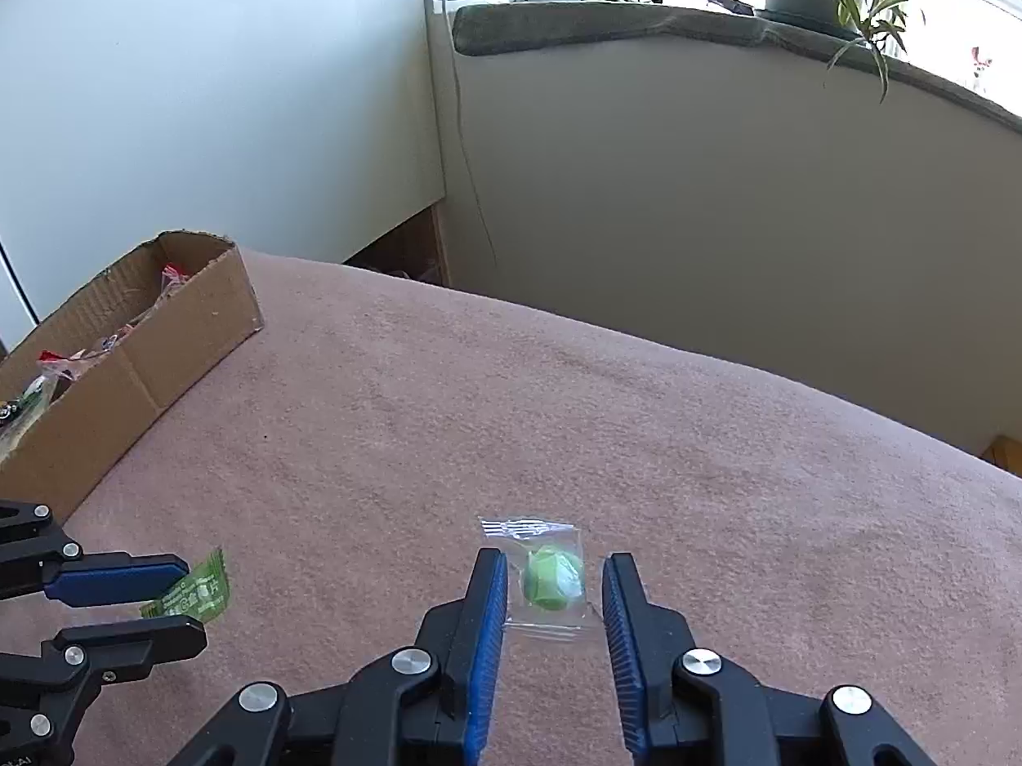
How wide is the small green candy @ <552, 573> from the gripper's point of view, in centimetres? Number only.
1.4
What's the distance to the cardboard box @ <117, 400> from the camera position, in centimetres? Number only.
20.9
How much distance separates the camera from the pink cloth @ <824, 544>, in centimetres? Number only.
17.9
